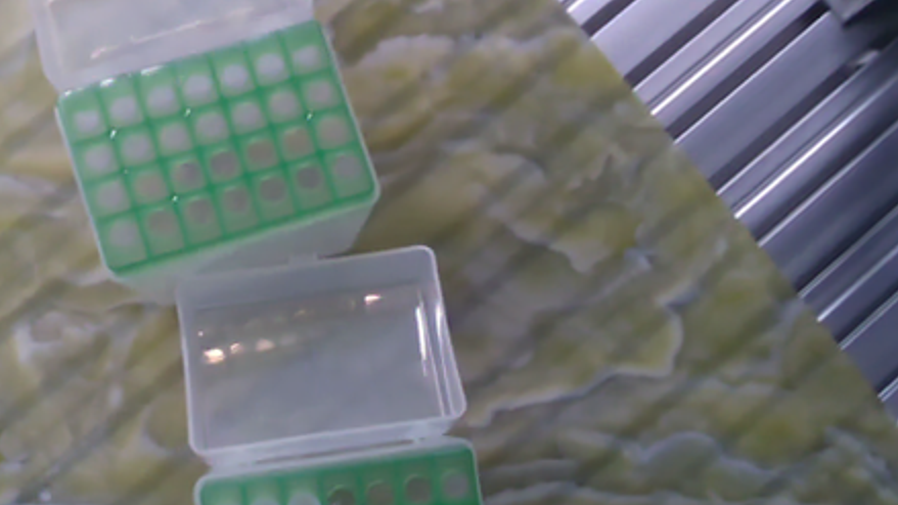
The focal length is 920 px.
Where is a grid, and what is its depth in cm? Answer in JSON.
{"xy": [213, 140], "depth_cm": 40.3}
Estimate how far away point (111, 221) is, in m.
0.40
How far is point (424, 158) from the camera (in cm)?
54.6
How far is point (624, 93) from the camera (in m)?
0.56
